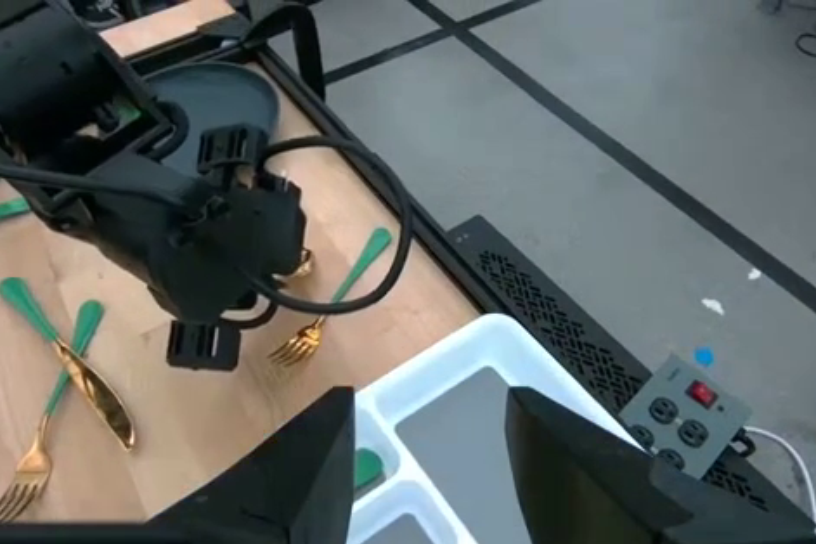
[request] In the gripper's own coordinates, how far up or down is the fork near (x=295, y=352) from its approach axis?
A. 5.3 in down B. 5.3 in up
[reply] A
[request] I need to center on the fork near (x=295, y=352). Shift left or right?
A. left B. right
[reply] A
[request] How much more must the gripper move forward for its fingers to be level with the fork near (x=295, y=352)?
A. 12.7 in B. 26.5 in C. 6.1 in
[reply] A
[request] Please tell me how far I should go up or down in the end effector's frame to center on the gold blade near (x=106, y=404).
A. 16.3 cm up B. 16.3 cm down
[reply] B
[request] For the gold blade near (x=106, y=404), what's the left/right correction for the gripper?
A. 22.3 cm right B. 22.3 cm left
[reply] B
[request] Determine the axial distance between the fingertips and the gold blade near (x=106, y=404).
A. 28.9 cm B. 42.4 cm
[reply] A
